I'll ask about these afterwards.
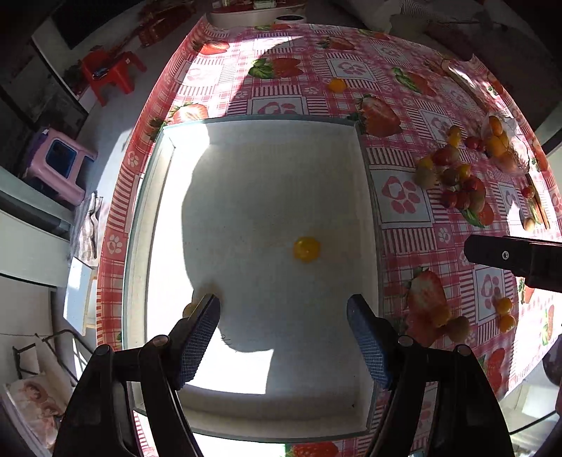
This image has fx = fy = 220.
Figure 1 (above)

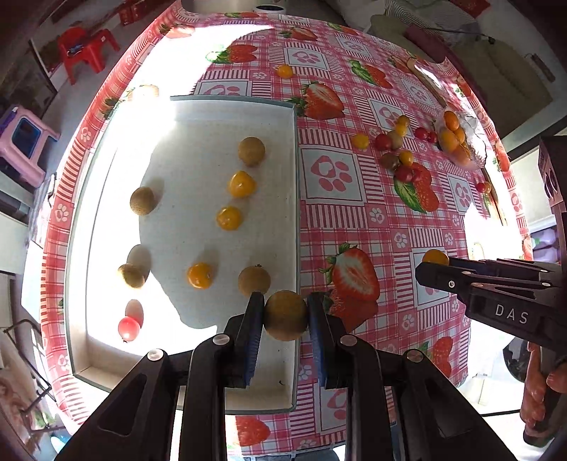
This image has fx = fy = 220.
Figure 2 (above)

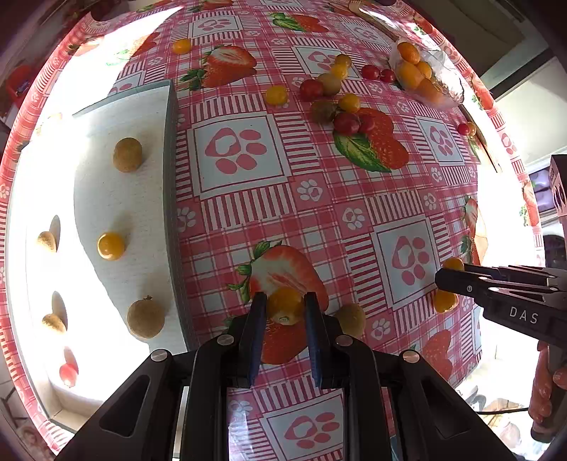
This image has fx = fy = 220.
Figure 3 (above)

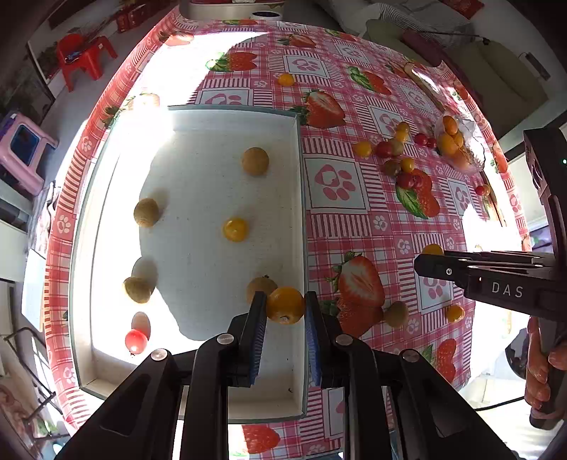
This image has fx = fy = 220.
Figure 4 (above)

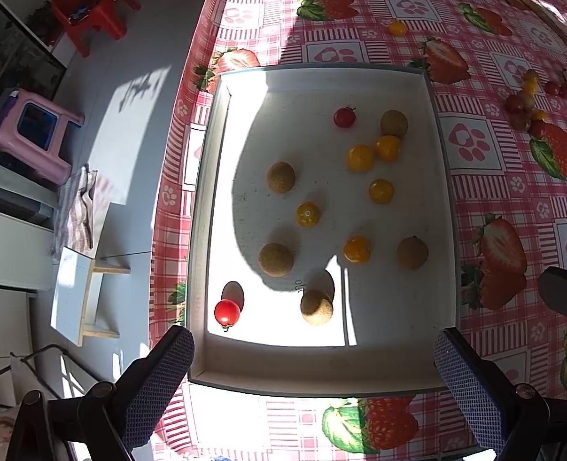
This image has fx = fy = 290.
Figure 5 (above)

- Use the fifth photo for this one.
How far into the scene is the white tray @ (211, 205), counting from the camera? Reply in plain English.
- The depth is 10.4 inches.
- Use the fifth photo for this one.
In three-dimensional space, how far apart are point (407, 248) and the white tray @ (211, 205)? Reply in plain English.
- Close to 6.9 inches.
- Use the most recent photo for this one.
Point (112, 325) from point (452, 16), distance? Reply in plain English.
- Roughly 48.1 inches.
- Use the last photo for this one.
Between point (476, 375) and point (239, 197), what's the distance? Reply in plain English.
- Looks like 9.1 inches.
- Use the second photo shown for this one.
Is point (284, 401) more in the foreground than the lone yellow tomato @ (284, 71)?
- Yep.
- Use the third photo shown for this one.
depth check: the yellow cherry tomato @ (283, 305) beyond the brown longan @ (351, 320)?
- Nope.
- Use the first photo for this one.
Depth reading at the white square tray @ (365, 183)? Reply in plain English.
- Its depth is about 7.2 inches.
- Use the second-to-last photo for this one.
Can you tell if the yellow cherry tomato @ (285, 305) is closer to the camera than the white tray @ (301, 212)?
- Yep.
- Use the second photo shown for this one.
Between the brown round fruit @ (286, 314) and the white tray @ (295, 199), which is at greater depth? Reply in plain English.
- the white tray
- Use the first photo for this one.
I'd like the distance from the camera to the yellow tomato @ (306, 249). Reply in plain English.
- That's 6.7 inches.
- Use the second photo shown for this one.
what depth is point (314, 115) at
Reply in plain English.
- The depth is 9.5 inches.
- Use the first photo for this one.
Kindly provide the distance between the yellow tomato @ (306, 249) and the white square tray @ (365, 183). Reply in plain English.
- Around 3.2 inches, point to point.
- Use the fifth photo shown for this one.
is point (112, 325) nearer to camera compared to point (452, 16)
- Nope.
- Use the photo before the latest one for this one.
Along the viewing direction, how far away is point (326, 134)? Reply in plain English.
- 9.6 inches or so.
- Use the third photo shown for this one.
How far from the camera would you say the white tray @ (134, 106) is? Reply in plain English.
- It's roughly 5.2 inches from the lens.
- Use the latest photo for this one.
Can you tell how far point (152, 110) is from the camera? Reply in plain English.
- About 41.9 inches.
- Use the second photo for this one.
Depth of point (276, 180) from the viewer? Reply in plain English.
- Maybe 8.2 inches.
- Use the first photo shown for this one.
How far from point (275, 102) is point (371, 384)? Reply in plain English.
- About 12.7 inches apart.
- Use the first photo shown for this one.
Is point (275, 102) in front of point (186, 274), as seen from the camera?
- Nope.
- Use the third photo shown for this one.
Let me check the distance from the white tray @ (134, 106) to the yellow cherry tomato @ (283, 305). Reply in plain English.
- I'd say 8.1 inches.
